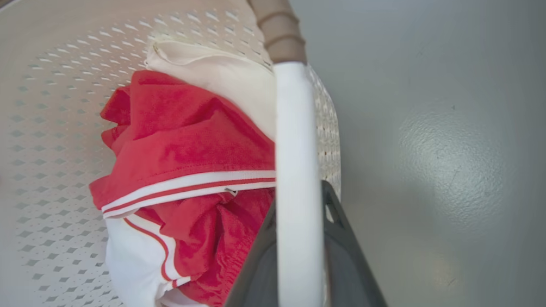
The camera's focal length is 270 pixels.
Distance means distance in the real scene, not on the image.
Please give distance of pixel <205, 239> from pixel <234, 149>. Reply in plain English.
Answer: They're about 5.9 centimeters apart.
How far back from the lens is pixel <200, 101>? Reply in plain English.
Answer: Its depth is about 17.7 centimeters.
distance from pixel <200, 101> to pixel <167, 133>? Reply in plain English.
Answer: 3.0 centimeters
i need the depth for pixel <167, 133>
Reply in plain English.
Answer: Around 16.5 centimeters.
